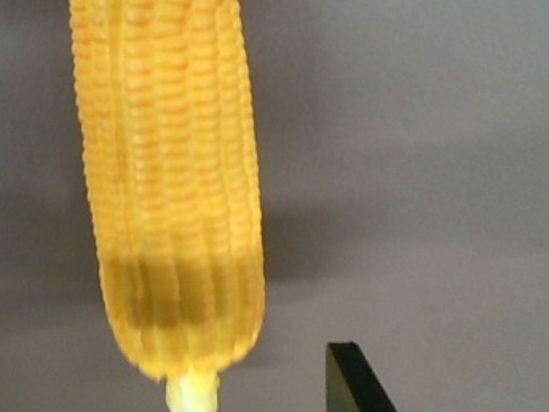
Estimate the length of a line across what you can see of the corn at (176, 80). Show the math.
Physical span ≈ 4.7 cm
Edge pixels: (75, 92), (250, 73)
Span in pixels = √((250 − 75)² + (92 − 73)²) = 176 px
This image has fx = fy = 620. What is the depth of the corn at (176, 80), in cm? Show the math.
Distance = focal length × physical span ÷ span in pixels = 620 × 4.7 ÷ 176 = 16.6 cm
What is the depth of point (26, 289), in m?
0.224
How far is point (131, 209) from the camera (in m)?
0.167
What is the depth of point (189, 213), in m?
0.165
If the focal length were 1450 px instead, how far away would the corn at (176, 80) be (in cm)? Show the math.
Distance = focal length × physical span ÷ span in pixels = 1450 × 4.7 ÷ 176 = 38.7 cm
